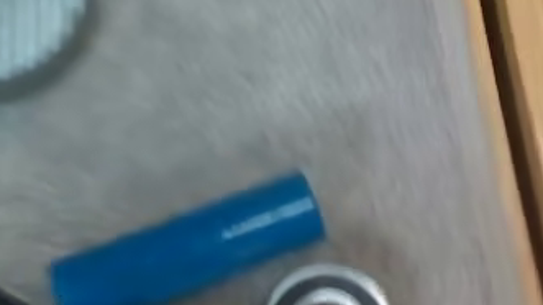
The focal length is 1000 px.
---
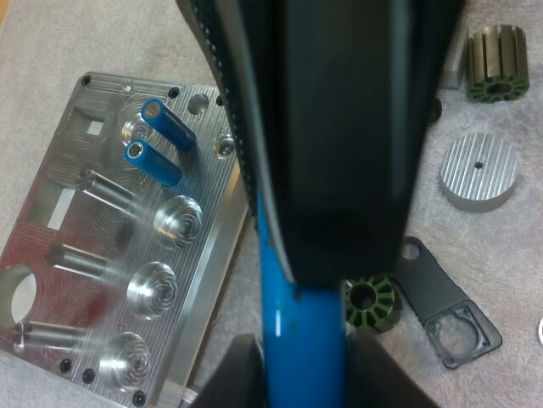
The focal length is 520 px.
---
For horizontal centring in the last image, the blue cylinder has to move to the right.
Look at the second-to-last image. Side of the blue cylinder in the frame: left.
